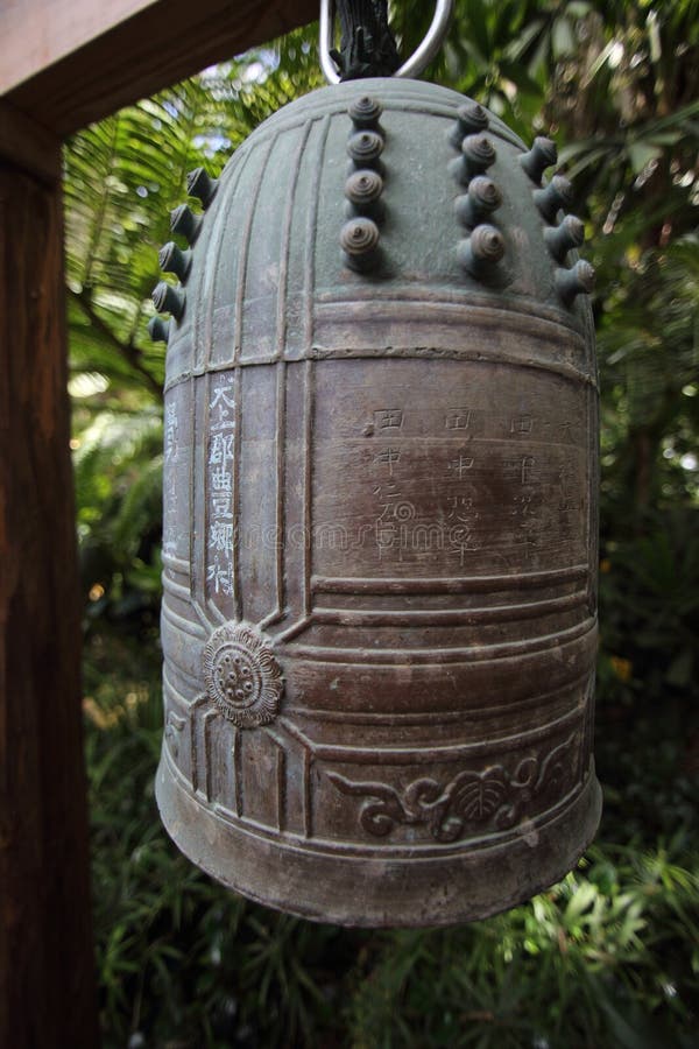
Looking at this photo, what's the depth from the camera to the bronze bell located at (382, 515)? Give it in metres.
0.620

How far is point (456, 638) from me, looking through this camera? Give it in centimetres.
63.3

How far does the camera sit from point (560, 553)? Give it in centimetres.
68.7

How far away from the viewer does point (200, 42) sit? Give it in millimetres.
812

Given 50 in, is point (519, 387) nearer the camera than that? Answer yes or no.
yes

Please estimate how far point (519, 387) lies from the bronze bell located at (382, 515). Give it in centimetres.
17.1

